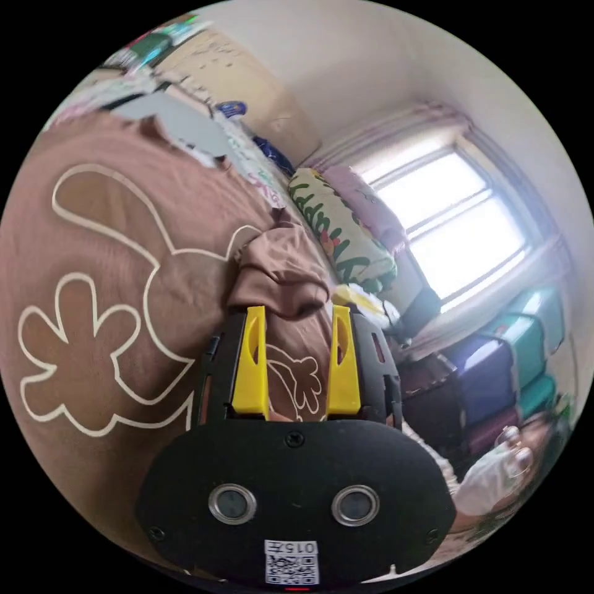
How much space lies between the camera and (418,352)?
148.8 cm

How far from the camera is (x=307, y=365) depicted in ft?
1.311

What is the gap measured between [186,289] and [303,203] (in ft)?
4.866

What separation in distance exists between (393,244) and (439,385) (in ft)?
3.763

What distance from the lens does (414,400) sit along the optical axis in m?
0.969

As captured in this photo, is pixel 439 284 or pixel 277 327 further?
pixel 439 284

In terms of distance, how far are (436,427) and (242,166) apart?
197.3 cm

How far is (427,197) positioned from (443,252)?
87.2cm

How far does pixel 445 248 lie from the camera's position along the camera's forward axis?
1.767 metres

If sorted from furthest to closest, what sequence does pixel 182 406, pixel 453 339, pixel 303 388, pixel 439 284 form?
pixel 439 284 > pixel 453 339 > pixel 303 388 > pixel 182 406

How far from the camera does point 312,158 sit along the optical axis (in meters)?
2.199

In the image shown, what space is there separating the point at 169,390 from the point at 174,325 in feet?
0.277

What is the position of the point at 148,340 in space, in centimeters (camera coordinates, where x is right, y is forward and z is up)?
(-18.0, 15.4, -4.4)

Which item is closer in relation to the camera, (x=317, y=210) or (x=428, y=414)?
(x=428, y=414)

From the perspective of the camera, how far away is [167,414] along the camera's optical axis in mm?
133

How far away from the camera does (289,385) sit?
1.061ft

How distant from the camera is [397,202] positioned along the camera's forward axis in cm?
210.0

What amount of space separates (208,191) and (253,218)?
0.571ft

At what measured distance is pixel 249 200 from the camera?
0.546m

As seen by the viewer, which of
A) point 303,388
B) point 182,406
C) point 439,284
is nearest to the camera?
point 182,406

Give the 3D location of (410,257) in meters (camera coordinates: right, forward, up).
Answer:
(1.318, 1.815, 0.550)

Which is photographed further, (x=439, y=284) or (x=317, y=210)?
(x=439, y=284)

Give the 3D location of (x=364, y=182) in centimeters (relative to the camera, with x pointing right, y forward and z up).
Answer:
(63.2, 143.6, 122.1)
